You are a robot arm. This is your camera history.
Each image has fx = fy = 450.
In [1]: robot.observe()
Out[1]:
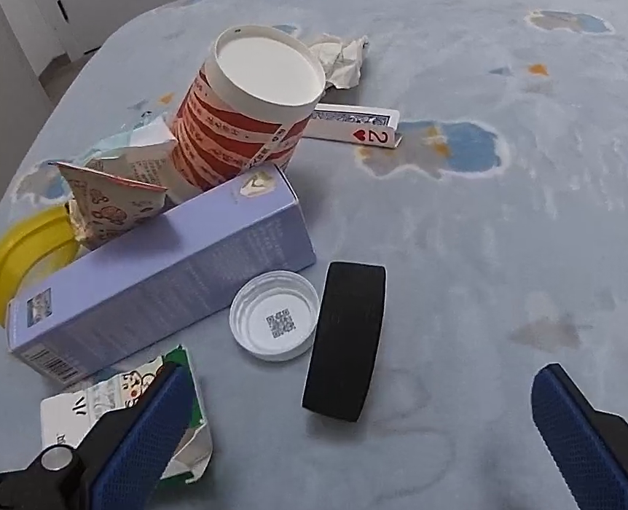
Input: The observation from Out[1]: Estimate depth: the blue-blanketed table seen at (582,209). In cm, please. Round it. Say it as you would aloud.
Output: twenty centimetres
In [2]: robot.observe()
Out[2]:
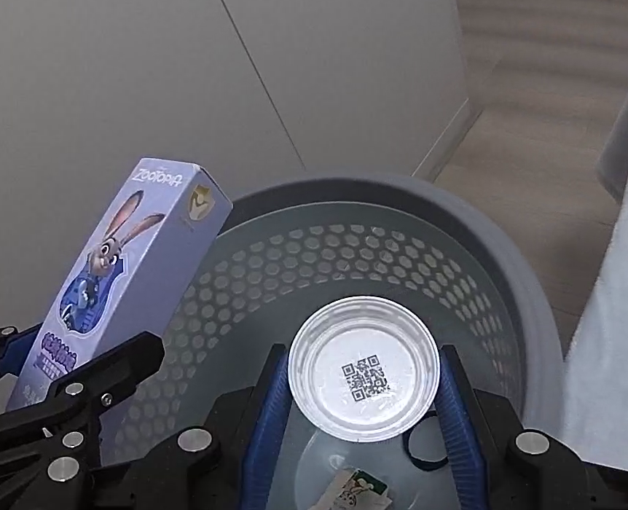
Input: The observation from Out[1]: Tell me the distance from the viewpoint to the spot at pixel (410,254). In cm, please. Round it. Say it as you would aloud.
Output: twenty-one centimetres
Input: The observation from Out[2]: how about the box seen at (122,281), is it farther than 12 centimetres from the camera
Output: yes
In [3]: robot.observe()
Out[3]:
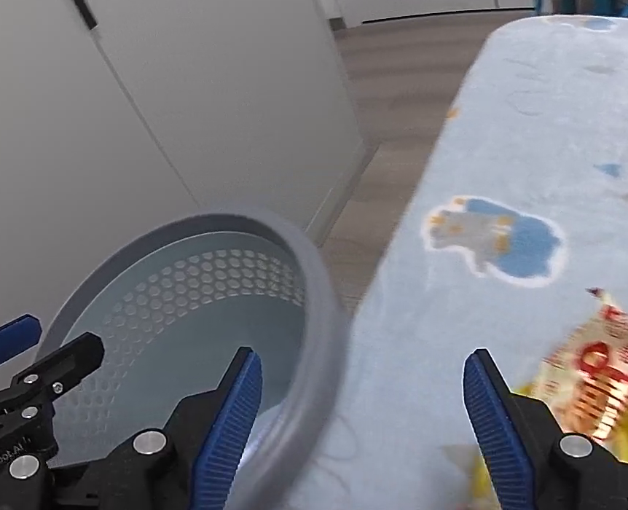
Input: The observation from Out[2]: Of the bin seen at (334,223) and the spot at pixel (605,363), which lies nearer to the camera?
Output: the spot at pixel (605,363)
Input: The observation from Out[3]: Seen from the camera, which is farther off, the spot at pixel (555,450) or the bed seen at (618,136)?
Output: the bed seen at (618,136)
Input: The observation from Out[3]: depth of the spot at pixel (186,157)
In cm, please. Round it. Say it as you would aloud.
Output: sixty-five centimetres
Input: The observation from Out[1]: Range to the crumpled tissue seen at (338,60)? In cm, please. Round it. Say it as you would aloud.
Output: twenty-six centimetres
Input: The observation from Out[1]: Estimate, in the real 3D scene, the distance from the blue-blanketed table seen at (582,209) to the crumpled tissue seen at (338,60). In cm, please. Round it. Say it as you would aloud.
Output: seventeen centimetres
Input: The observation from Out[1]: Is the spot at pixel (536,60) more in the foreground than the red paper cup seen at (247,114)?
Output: no
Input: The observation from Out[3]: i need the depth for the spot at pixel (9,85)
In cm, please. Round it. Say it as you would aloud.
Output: forty centimetres
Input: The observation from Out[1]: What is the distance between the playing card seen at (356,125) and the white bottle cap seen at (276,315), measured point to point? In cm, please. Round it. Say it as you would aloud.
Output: twelve centimetres
